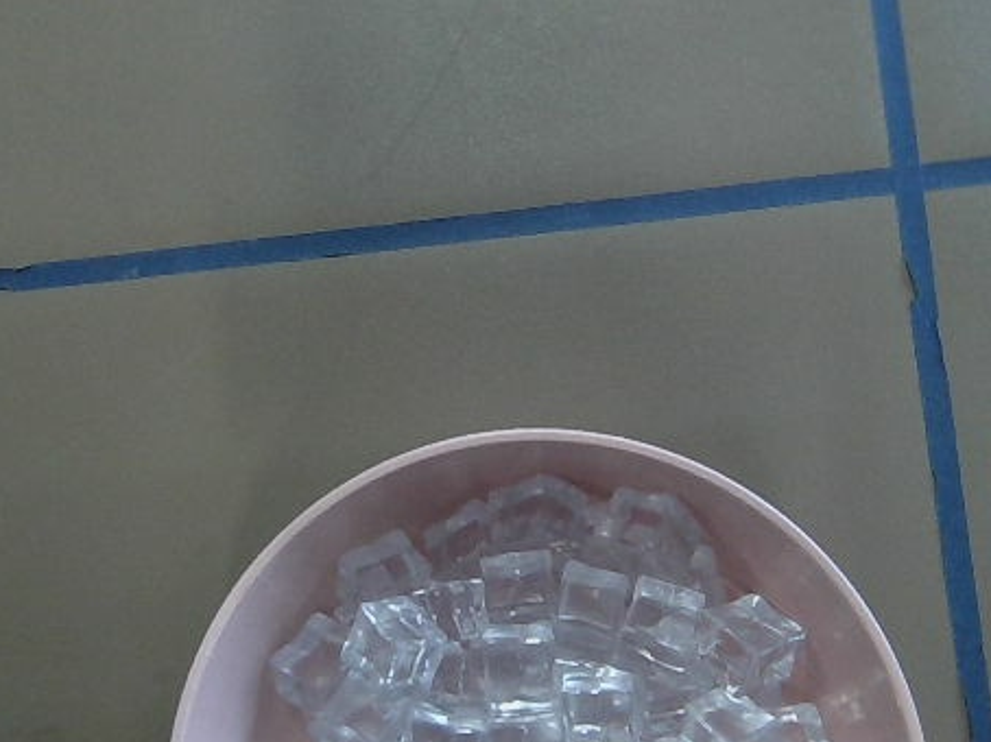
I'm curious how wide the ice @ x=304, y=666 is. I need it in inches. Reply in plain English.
The ice @ x=304, y=666 is approximately 0.8in in width.
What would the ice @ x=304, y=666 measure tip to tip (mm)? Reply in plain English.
Taking its longest dimension, the ice @ x=304, y=666 measures about 29mm.
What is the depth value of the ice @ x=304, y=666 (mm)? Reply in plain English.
The z-distance from the camera to the ice @ x=304, y=666 is 322mm.
